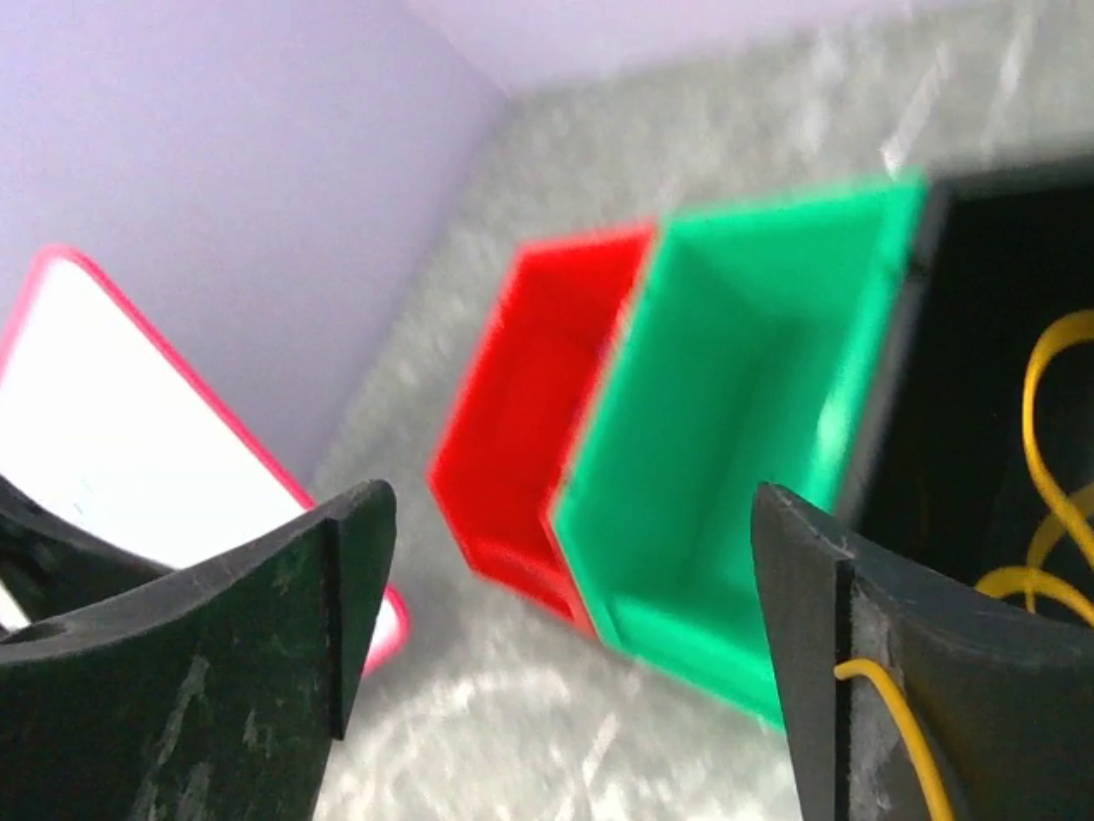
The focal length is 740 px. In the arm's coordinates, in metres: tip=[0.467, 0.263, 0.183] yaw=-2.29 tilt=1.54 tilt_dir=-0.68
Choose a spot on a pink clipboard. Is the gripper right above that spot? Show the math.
Pink clipboard: pixel (99, 423)
Going straight down, the gripper lands at: (939, 684)
Error right in the picture ~ -0.388 m
Error up in the picture ~ 0.194 m
Picture right, in the arm's axes = (cos(yaw), sin(yaw)) = (cos(-2.29), sin(-2.29)) = (-0.659, -0.752)
Picture up, in the arm's axes = (-sin(yaw), cos(yaw)) = (0.752, -0.659)
Move = error right * picture right + error up * picture up = -0.388 * (-0.659, -0.752) + 0.194 * (0.752, -0.659) = (0.402, 0.164) m
Target = tip + move = (0.467, 0.263) + (0.402, 0.164) = (0.869, 0.427) m
Distance to move = sqrt(0.402**2 + 0.164**2) = 0.434 m
Lined up (within 0.02 m)? 0.434 >= 0.02, so no
